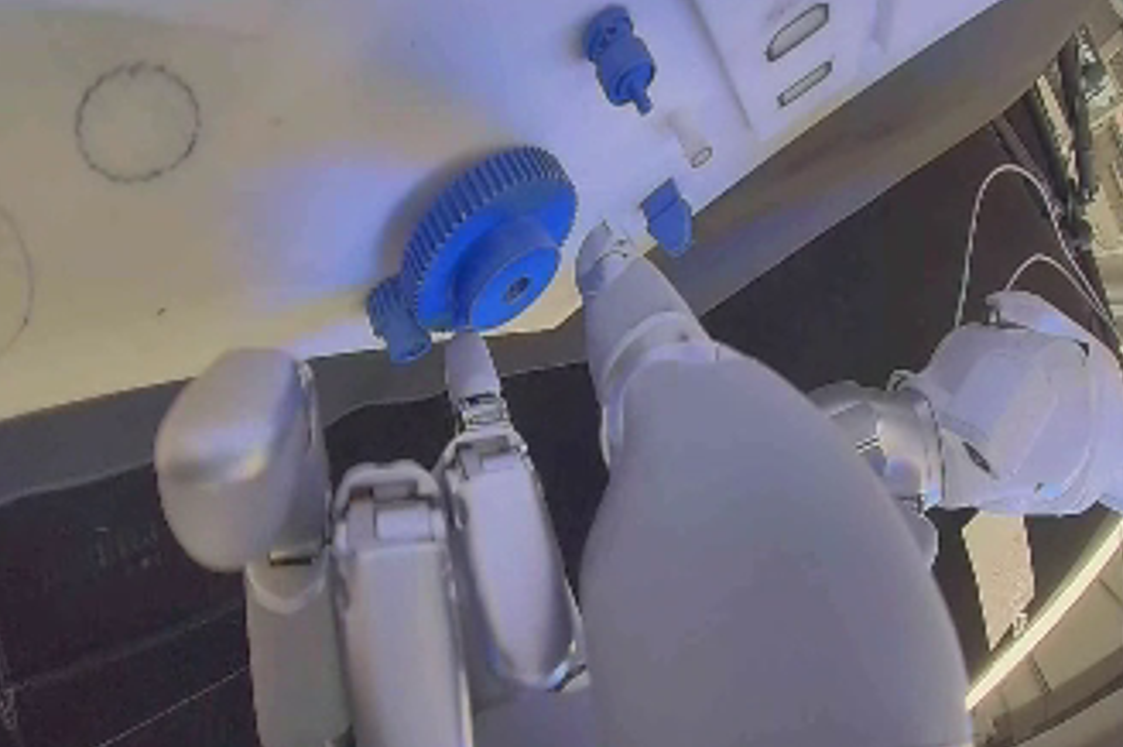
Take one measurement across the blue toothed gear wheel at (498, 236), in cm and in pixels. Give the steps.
Actual size ≈ 6.0 cm
Edge pixels: (415, 320), (563, 172)
Size in the image = sqrt((563 - 415)^2 + (320 - 172)^2) = 209 px
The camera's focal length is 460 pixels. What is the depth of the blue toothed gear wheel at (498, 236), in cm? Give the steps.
Distance = focal length * actual size / size in the image = 460 * 6.0 / 209 = 13.2 cm
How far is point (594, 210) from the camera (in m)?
0.193
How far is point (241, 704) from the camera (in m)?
0.433
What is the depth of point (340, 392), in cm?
21.1
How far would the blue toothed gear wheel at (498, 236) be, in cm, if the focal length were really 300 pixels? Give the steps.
Distance = focal length * actual size / size in the image = 300 * 6.0 / 209 = 8.6 cm
